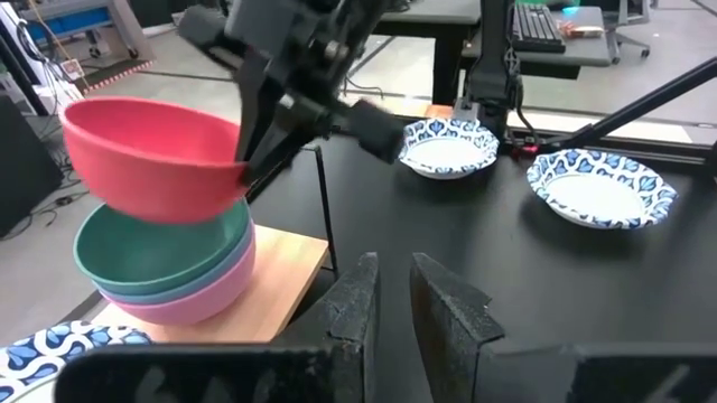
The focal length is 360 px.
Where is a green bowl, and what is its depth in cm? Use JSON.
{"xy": [140, 256], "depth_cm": 36.7}
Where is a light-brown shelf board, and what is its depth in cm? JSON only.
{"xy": [252, 320], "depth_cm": 37.3}
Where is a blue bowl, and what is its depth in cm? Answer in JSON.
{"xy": [158, 298], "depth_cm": 29.5}
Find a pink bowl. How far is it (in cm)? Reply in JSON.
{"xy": [199, 306], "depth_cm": 32.0}
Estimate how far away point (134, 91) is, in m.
3.52
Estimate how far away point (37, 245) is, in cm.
183.5
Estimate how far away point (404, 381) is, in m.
0.36
